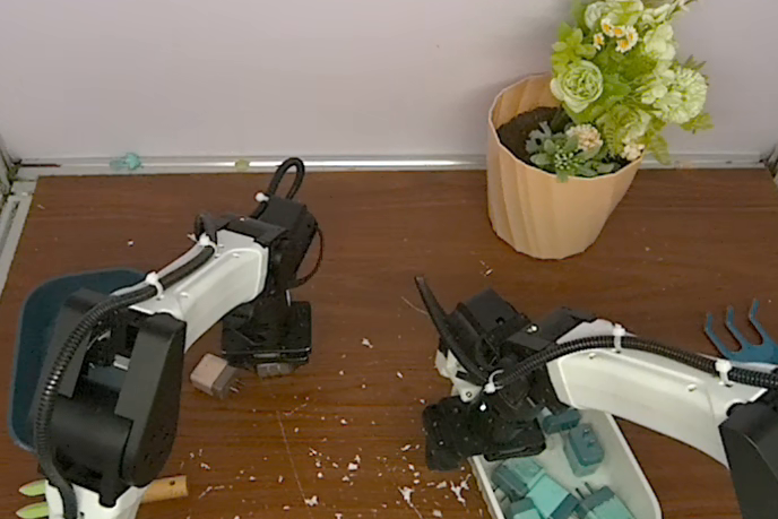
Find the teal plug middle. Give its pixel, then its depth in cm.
(551, 502), 87.0 cm
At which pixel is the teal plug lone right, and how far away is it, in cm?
(584, 450), 89.1 cm
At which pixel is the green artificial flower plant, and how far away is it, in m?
(620, 75), 0.943 m
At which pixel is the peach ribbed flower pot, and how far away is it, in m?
(536, 210), 1.034 m
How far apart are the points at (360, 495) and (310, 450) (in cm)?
8.0
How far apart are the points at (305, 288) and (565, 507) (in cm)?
42.7
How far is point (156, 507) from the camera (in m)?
0.904
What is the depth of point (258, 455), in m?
0.945
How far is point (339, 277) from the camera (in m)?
1.110
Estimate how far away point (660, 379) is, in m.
0.582
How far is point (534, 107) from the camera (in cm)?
111.7
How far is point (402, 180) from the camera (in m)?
1.216
